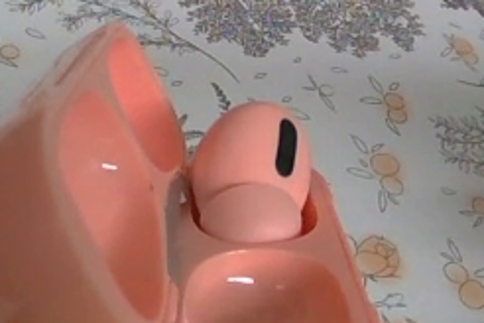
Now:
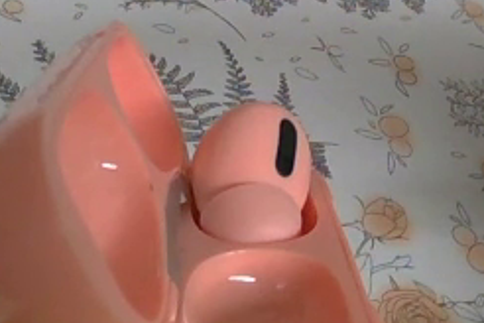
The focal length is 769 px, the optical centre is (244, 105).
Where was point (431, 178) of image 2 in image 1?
[423, 215]
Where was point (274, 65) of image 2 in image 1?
hidden
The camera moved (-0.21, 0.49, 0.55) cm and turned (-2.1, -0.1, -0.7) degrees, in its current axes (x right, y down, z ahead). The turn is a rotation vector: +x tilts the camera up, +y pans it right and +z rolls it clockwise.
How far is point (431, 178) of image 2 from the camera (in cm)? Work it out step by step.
Same point in image 1: (423, 215)
Lens distortion: small
Corrected for the turn = (423, 215) rotated by (2.1, 0.1, 0.7) degrees = (422, 189)
Parallax in y = 189 - 178 = 11 px
Pixels from centre = 189 - 105 = 84 px
Depth = (focal length × move down - pixels from centre × move ahead) / parallax = (769 × 0.49 - 84 × 0.55) / 11 = (376.81 - 46.2) / 11 = 330.61 / 11 = 30.1 cm
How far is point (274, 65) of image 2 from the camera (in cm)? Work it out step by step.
Same point in image 1: hidden, so can't triangulate
Depth by eye ≈ 31.3 cm
